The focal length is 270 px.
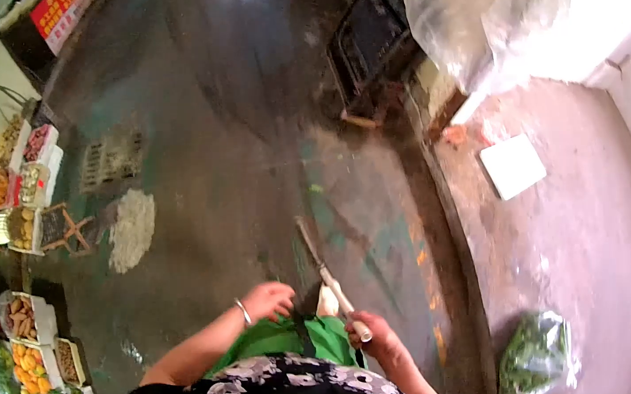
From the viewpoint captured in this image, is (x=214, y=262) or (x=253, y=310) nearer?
(x=253, y=310)

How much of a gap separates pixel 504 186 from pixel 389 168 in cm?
69.8

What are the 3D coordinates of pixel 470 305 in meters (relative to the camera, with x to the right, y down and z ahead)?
(0.785, 0.572, 1.152)

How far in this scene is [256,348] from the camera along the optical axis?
0.465 m

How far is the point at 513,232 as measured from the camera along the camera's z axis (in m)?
1.217

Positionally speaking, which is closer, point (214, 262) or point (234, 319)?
point (234, 319)

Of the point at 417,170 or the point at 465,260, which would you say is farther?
the point at 417,170

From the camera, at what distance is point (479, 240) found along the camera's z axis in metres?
1.218

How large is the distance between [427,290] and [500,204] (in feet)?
2.062

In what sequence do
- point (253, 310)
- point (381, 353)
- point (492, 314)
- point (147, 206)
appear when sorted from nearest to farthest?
1. point (381, 353)
2. point (253, 310)
3. point (492, 314)
4. point (147, 206)

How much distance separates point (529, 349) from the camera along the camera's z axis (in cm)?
86.1

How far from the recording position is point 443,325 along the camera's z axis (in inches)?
45.11

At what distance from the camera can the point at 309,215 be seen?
136.5cm

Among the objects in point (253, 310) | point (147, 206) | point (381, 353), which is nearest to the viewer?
point (381, 353)

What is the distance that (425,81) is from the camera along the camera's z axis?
1305mm

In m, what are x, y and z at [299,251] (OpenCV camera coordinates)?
(-0.080, 0.268, 1.331)

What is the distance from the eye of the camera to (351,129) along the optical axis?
1515 millimetres

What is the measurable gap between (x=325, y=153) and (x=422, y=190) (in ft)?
1.873

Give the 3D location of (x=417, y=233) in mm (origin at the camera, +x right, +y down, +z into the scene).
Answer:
(531, 196, 1351)

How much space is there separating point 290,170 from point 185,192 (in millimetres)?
605

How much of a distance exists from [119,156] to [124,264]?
0.690m

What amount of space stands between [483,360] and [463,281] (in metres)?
0.451

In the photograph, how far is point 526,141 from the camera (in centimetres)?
142.0
